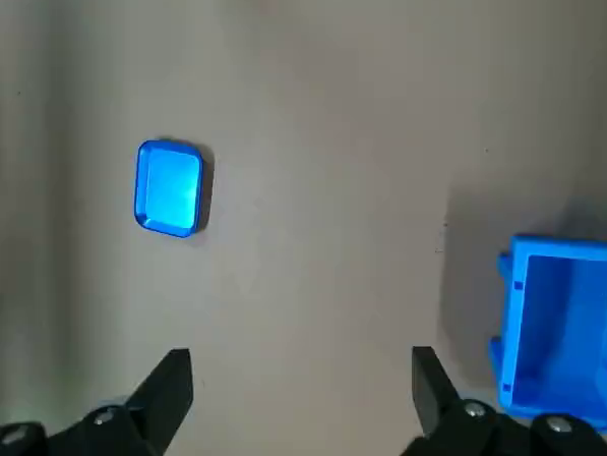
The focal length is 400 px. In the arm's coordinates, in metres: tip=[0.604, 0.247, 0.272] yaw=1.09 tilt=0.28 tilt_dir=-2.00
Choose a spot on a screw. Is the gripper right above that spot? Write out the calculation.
Screw: pixel (559, 424)
Where the gripper would land: (389, 233)
Error right in the image ≈ 0.077 m
Error up in the image ≈ 0.014 m, after correcting for the viewing angle (in raw pixels, the point is below the landing spot)
Image right, in the arm's axes = (cos(yaw), sin(yaw)) = (cos(1.09), sin(1.09)) = (0.462, 0.887)
Image up, in the arm's axes = (-sin(yaw), cos(yaw)) = (-0.887, 0.462)
Move = error right · image right + error up · image up = 0.077 · (0.462, 0.887) + 0.014 · (-0.887, 0.462) = (0.023, 0.075) m
Target = tip + move = (0.604, 0.247) + (0.023, 0.075) = (0.627, 0.322) m
Distance to move = √(0.023² + 0.075²) = 0.078 m
Lined up (within 0.02 m)? 0.078 ≥ 0.02, so no
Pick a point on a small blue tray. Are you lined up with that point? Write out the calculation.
Small blue tray: pixel (170, 166)
Where the gripper would land: (389, 233)
Error right in the image ≈ -0.257 m
Error up in the image ≈ 0.070 m
Image right, in the arm's axes = (cos(yaw), sin(yaw)) = (cos(1.09), sin(1.09)) = (0.462, 0.887)
Image up, in the arm's axes = (-sin(yaw), cos(yaw)) = (-0.887, 0.462)
Move = error right · image right + error up · image up = -0.257 · (0.462, 0.887) + 0.070 · (-0.887, 0.462) = (-0.181, -0.196) m
Target = tip + move = (0.604, 0.247) + (-0.181, -0.196) = (0.423, 0.051) m
Distance to move = √((-0.181)² + (-0.196)²) = 0.267 m
Lined up (within 0.02 m)? 0.267 ≥ 0.02, so no
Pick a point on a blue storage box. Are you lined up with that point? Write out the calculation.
Blue storage box: pixel (570, 354)
Where the gripper would land: (389, 233)
Error right in the image ≈ 0.175 m
Error up in the image ≈ -0.111 m
Image right, in the arm's axes = (cos(yaw), sin(yaw)) = (cos(1.09), sin(1.09)) = (0.462, 0.887)
Image up, in the arm's axes = (-sin(yaw), cos(yaw)) = (-0.887, 0.462)
Move = error right · image right + error up · image up = 0.175 · (0.462, 0.887) + (-0.111) · (-0.887, 0.462) = (0.179, 0.104) m
Target = tip + move = (0.604, 0.247) + (0.179, 0.104) = (0.783, 0.351) m
Distance to move = √(0.179² + 0.104²) = 0.207 m
Lined up (within 0.02 m)? 0.207 ≥ 0.02, so no
